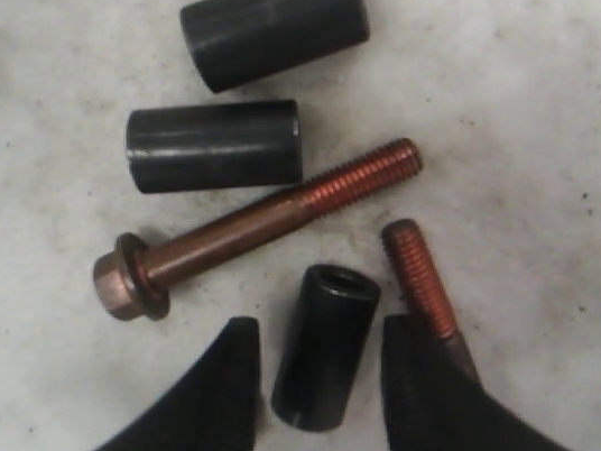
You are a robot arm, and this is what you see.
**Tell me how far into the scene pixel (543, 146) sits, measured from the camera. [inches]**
Roughly 4.9 in from the viewpoint.

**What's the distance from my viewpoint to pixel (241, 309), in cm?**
The depth is 13.4 cm.

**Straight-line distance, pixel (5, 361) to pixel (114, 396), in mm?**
Around 27 mm, point to point.

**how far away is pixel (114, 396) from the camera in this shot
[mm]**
Looks like 140 mm.

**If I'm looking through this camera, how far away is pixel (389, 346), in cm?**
It's 10.8 cm away.

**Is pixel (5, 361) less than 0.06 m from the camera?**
No

